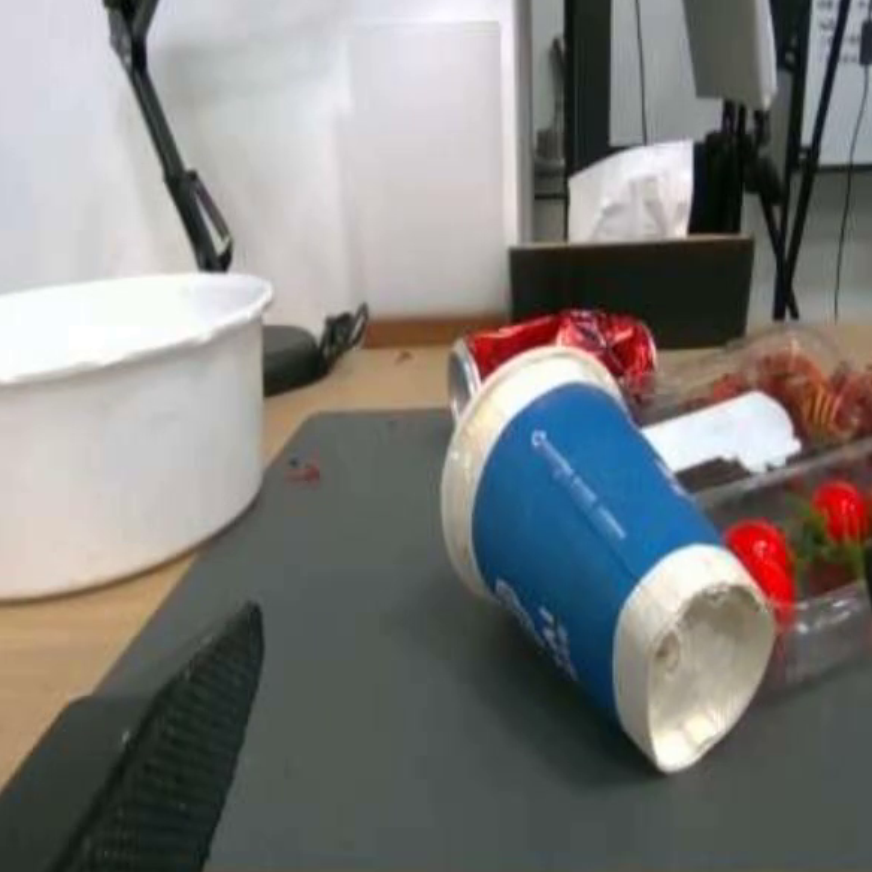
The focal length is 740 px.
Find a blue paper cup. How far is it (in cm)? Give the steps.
Position in the image: (571, 526)
Opposite edges: (518, 620), (691, 500)
Span in pixels = √((691 − 518)² + (620 − 500)²) = 211 px
Actual span ≈ 6.8 cm
Distance from the camera = focal length × actual span / span in pixels = 740 × 6.8 / 211 = 23.8 cm
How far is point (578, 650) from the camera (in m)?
0.241
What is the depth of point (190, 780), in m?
0.095
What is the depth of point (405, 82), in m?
0.683
